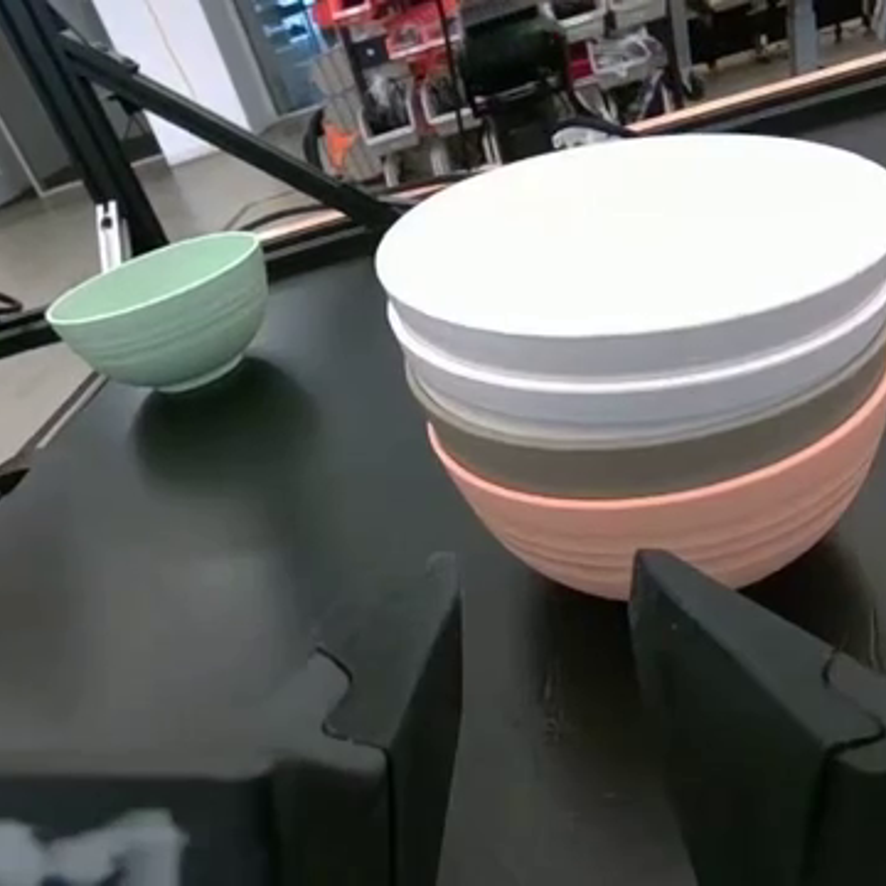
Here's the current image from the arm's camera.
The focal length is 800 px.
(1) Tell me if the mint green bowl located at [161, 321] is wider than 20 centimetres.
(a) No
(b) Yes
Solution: a
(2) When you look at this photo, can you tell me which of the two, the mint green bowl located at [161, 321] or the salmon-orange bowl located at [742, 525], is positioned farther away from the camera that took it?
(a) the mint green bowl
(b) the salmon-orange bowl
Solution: a
